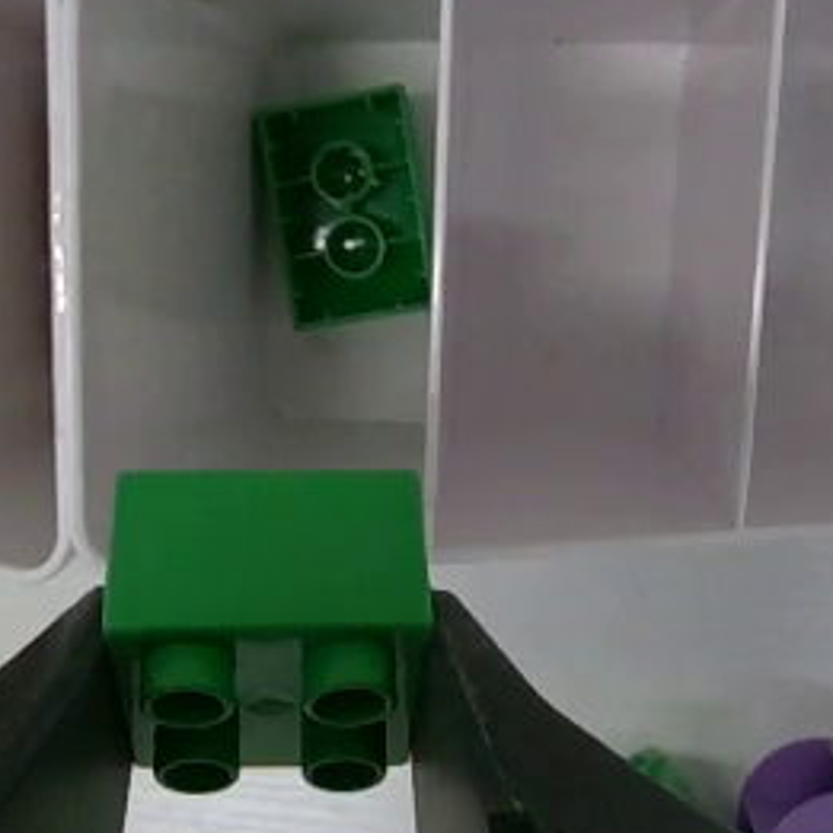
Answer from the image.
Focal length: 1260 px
| grip width for the green lego located at x=269, y=611 | 3cm. |
| Euclidean distance the green lego located at x=269, y=611 to the purple lego located at x=815, y=789 | 20cm. |
